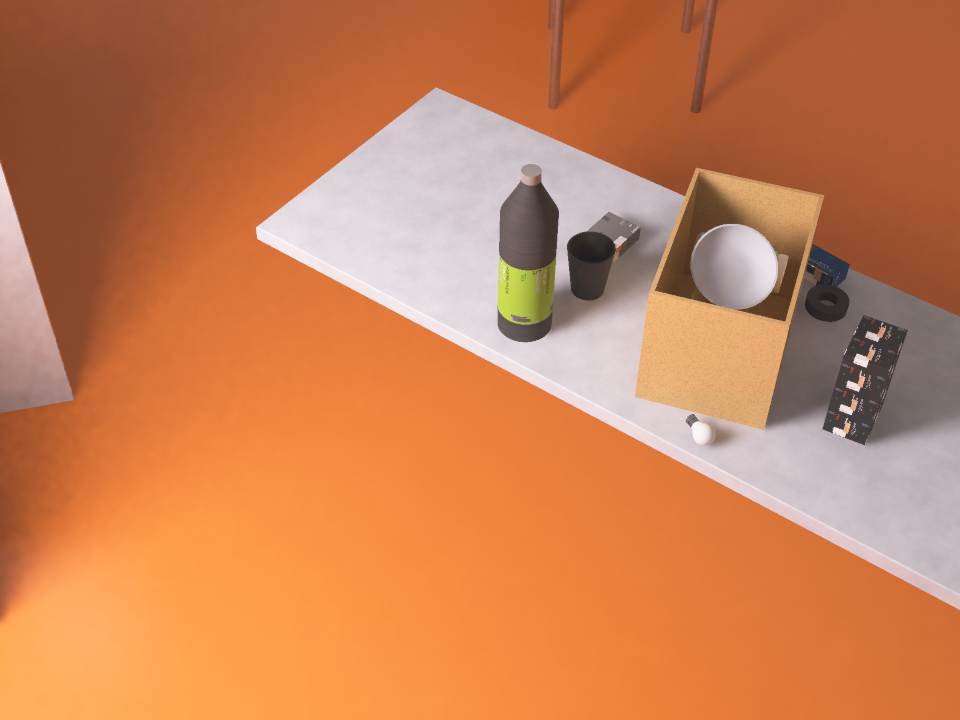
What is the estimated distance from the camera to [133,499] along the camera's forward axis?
8.913 feet

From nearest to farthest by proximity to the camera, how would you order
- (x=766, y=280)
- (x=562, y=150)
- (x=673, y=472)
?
(x=766, y=280) < (x=562, y=150) < (x=673, y=472)

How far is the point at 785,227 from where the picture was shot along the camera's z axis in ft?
7.010

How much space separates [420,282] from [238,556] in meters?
0.725

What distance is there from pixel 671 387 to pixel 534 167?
38.9cm

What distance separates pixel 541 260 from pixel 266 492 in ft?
3.142

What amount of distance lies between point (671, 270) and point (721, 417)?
0.775ft

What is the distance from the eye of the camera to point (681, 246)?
2.135m

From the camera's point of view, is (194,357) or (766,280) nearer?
(766,280)

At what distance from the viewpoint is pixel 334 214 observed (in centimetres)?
237.6

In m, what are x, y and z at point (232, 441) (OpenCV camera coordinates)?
(-0.513, 0.169, 2.823)

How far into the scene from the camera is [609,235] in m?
2.302

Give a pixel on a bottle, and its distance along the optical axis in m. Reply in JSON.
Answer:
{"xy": [527, 259], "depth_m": 2.036}

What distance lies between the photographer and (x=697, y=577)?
2.599 m

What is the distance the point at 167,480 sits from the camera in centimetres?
275.1

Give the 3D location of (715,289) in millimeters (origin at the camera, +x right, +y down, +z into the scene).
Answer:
(354, -106, 2044)

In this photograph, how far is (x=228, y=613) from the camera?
2.535 meters

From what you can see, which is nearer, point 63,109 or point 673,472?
point 673,472
